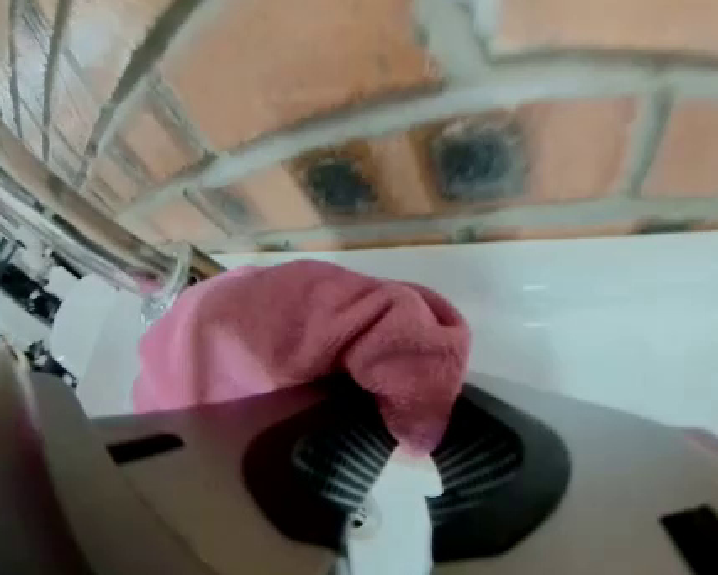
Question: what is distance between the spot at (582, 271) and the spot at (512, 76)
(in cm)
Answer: 9.6cm.

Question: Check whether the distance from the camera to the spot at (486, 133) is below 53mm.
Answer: No.

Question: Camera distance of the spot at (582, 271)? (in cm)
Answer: 9.2cm.

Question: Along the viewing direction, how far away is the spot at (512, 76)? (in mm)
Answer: 46mm.

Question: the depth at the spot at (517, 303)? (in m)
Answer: 0.109m.

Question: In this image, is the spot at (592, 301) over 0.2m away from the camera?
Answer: No.

